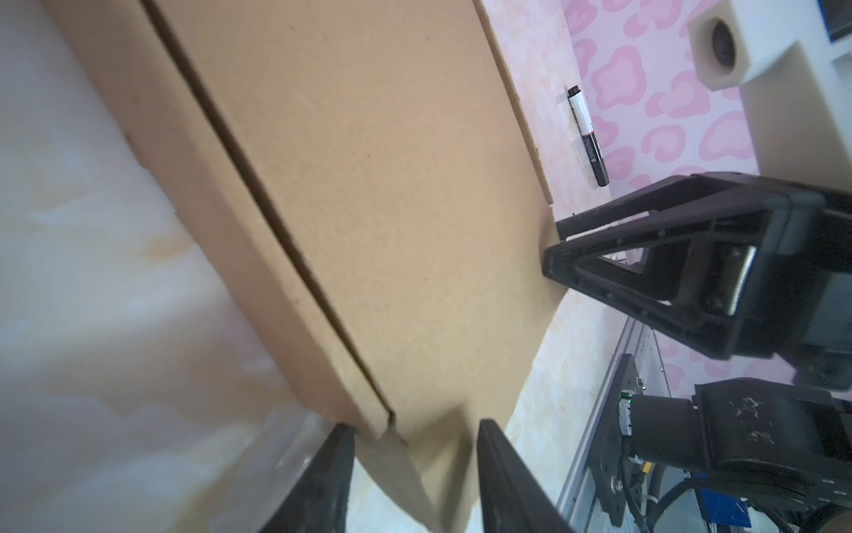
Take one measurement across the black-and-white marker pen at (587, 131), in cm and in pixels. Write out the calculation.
True size ≈ 14.7 cm
Endpoints: (572, 87), (606, 185)
Size in the image = √((606 − 572)² + (185 − 87)²) = 104 px
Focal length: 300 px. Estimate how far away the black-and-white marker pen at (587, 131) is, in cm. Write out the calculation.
Depth = focal length × true size ÷ size in the image = 300 × 14.7 ÷ 104 = 42.4 cm
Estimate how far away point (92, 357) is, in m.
0.077
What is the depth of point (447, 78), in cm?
12.0
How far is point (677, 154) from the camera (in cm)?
50.0
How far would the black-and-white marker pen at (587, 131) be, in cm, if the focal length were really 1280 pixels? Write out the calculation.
Depth = focal length × true size ÷ size in the image = 1280 × 14.7 ÷ 104 = 180.9 cm
